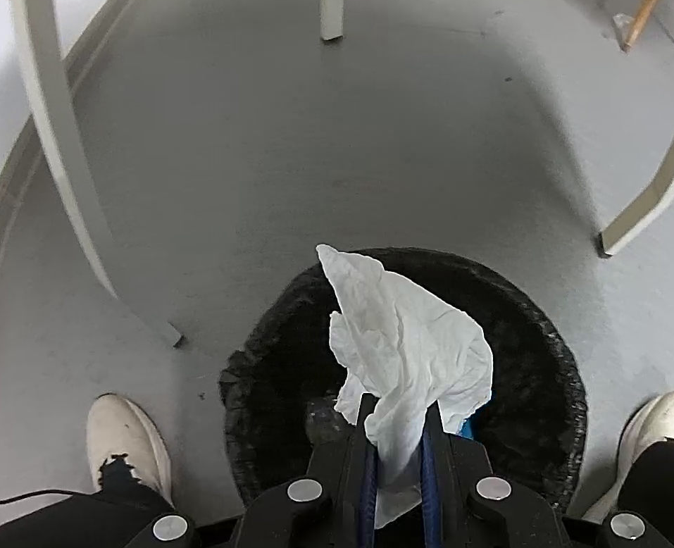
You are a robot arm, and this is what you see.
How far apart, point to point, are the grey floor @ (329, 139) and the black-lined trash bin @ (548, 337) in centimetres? 51.3cm
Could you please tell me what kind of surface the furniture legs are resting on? A smooth grey floor
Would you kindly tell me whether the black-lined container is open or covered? Open at the top
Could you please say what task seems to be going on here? Throwing away a tissue
